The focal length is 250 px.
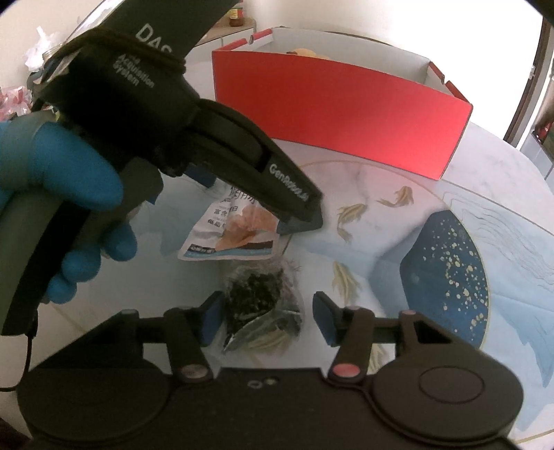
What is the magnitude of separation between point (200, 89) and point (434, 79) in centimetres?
39.3

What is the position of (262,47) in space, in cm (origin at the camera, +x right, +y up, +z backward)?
(-1.3, 29.4, -32.2)

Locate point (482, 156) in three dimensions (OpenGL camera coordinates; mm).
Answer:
(357, 135, -309)

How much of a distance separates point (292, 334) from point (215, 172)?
4.41 inches

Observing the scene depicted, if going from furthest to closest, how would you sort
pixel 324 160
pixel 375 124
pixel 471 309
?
pixel 324 160
pixel 375 124
pixel 471 309

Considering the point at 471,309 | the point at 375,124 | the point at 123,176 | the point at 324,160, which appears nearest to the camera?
the point at 123,176

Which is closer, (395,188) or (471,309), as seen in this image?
(471,309)

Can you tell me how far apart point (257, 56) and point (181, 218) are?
0.577 feet

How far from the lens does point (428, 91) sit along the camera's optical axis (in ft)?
0.592

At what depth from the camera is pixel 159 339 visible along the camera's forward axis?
0.267ft

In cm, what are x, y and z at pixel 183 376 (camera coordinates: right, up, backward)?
(-2.1, -3.4, -5.3)

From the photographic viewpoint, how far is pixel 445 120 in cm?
19.6

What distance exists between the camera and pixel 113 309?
0.544ft

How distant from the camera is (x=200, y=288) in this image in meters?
0.180

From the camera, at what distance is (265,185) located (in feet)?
0.371

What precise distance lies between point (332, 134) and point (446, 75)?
103.2 cm

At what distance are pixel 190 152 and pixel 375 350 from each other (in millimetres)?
162

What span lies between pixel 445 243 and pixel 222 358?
0.218 metres

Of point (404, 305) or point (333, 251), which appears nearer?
point (404, 305)

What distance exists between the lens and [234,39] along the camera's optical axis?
80.3 cm

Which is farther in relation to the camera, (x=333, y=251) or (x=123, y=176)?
(x=333, y=251)

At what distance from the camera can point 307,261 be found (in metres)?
0.195

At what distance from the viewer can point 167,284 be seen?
0.181m
